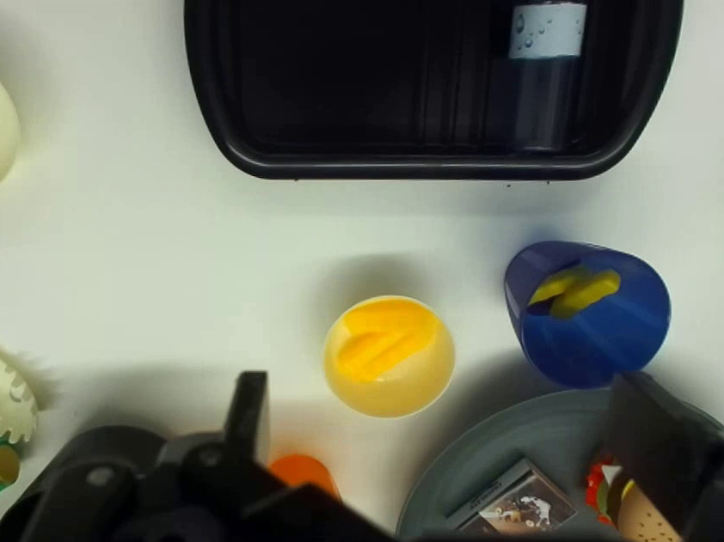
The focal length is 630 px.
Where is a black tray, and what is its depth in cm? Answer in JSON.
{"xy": [346, 163], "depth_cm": 35.5}
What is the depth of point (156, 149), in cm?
37.9
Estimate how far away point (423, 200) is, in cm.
38.7
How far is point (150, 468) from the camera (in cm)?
38.7
